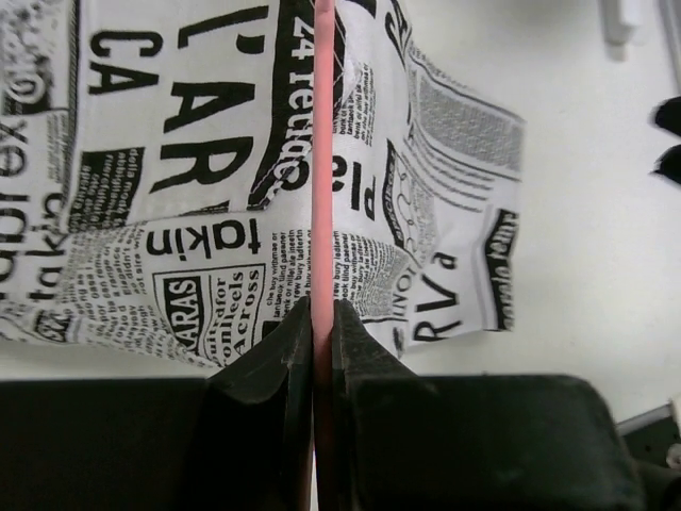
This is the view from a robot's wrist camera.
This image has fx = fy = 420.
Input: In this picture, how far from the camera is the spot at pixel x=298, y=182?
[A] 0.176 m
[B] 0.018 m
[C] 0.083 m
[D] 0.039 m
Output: [A] 0.176 m
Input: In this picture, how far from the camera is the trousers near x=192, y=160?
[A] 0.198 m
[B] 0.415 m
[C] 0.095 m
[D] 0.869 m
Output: [A] 0.198 m
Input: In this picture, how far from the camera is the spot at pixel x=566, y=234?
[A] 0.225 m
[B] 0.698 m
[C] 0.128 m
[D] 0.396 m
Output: [D] 0.396 m
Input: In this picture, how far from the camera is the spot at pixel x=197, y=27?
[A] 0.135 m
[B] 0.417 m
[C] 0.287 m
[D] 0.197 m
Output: [D] 0.197 m
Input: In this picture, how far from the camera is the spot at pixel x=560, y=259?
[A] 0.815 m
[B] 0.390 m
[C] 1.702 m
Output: [B] 0.390 m
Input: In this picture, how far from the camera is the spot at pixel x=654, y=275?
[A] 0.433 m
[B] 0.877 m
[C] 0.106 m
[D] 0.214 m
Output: [A] 0.433 m
